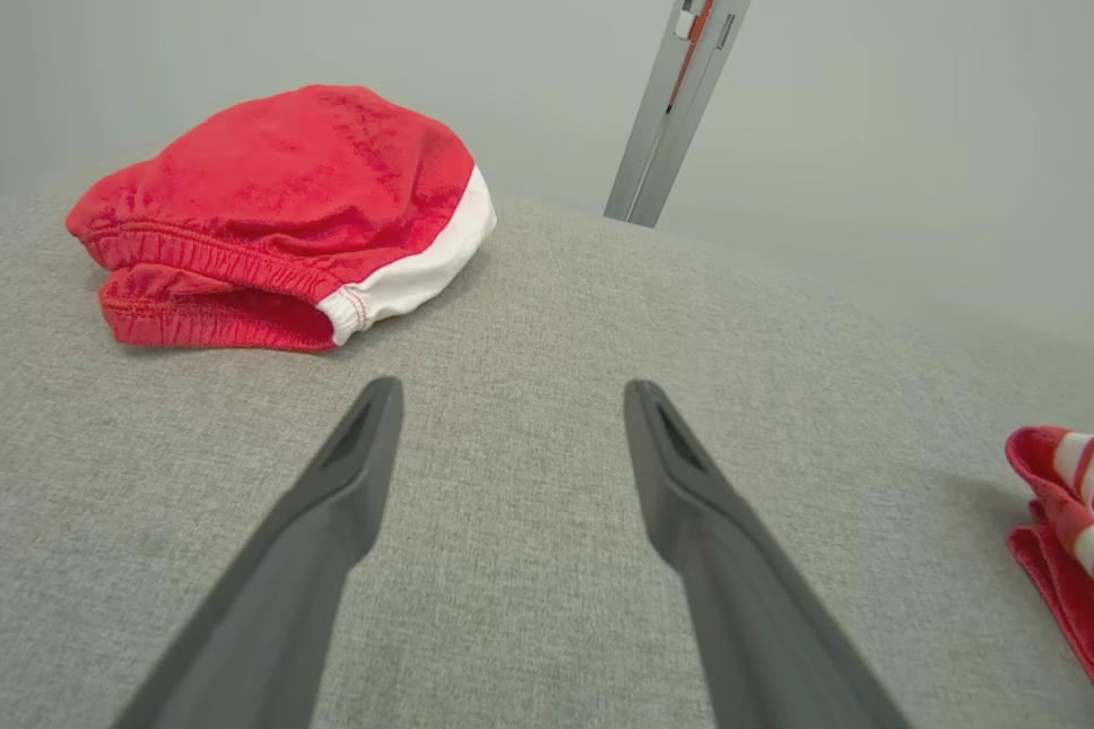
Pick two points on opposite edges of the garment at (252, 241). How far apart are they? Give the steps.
Actual size ≈ 18.4 cm
Edges: (103, 313), (461, 142)
Apparent size = √((461 − 103)² + (313 − 142)²) = 397 px
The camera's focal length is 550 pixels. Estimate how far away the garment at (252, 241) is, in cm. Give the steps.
Depth = focal length × actual size ÷ apparent size = 550 × 18.4 ÷ 397 = 25.5 cm
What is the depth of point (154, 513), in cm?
16.8
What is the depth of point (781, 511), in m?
0.21
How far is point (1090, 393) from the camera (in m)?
0.36
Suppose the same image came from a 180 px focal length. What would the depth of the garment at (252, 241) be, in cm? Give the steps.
Depth = focal length × actual size ÷ apparent size = 180 × 18.4 ÷ 397 = 8.3 cm
